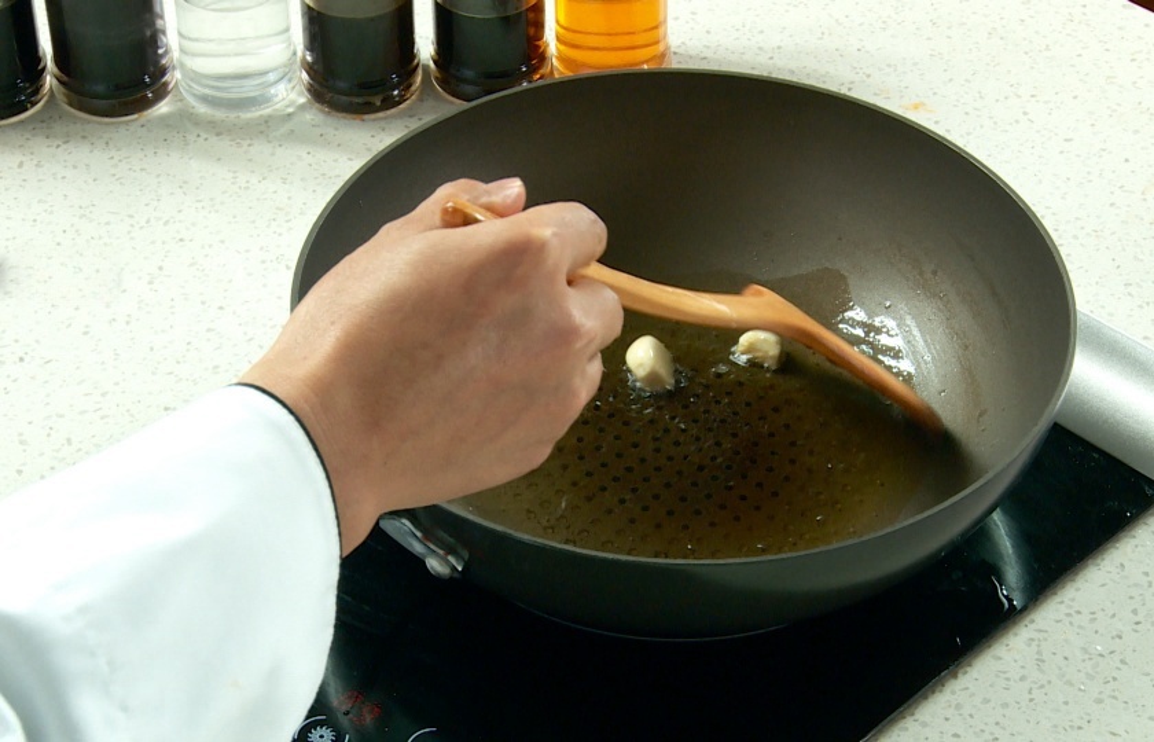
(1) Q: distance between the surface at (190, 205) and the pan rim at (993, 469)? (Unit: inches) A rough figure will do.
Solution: 17 in
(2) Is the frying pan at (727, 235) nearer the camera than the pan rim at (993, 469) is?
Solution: No
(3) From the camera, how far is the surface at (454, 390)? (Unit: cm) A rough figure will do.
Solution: 68 cm
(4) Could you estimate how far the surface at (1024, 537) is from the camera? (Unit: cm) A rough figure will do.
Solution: 81 cm
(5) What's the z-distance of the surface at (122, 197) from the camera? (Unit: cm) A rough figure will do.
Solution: 97 cm
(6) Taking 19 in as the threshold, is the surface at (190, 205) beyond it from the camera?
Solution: Yes
